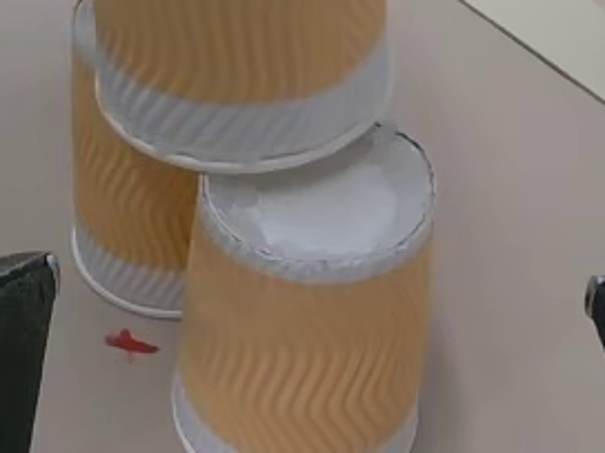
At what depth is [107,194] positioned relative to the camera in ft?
0.83

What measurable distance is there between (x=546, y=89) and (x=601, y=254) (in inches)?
3.80

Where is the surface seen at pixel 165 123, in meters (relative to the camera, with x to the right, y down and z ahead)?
(-0.029, -0.022, 0.185)

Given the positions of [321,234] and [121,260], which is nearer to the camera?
[321,234]

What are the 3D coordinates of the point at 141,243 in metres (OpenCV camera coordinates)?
(-0.048, 0.005, 0.259)

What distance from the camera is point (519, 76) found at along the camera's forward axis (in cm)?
38.5

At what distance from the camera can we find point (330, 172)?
200 mm

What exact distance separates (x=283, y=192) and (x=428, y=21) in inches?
9.58

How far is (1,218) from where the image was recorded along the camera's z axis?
30.0cm

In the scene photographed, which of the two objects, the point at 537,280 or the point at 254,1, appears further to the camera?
the point at 537,280

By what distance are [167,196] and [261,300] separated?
0.07m

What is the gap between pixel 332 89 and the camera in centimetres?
18.5

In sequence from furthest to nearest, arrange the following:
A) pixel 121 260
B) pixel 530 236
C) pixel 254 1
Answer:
pixel 530 236 → pixel 121 260 → pixel 254 1

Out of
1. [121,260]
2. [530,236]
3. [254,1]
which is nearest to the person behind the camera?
[254,1]

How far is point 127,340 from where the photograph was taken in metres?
0.27

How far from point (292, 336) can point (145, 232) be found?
81mm

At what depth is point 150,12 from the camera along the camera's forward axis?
173 mm

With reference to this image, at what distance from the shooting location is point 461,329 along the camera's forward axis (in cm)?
28.1

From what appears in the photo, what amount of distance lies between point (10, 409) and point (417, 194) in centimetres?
12.6

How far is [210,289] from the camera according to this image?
200 mm

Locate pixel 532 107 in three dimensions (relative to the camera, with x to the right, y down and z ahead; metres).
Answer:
(0.095, -0.049, 0.369)

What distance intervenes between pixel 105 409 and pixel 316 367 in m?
0.08
